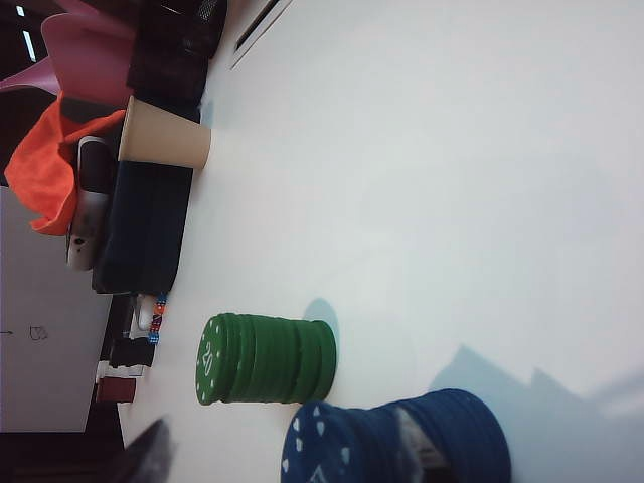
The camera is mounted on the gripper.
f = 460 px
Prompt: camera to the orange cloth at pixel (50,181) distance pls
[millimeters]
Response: 596mm from the camera.

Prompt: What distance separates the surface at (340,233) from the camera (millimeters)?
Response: It's roughly 227mm from the lens.

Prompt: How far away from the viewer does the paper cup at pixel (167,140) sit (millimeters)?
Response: The paper cup at pixel (167,140) sits about 516mm away.

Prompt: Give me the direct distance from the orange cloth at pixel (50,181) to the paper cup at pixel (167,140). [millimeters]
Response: That's roughly 199mm.

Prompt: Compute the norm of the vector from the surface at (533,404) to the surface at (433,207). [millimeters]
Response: roughly 75mm

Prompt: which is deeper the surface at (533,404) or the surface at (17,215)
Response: The surface at (17,215) is the farther one.

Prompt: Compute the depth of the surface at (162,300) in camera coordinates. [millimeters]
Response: 633mm, roughly.

